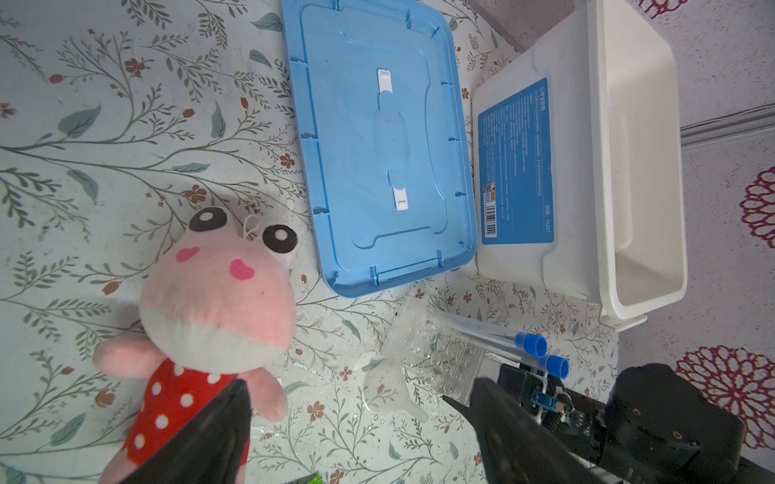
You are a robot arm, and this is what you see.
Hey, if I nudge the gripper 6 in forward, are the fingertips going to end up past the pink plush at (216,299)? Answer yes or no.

Yes.

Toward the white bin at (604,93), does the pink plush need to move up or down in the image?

up

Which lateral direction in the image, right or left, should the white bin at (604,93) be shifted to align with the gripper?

left

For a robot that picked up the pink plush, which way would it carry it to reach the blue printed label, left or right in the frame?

right

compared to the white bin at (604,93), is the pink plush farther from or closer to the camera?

closer

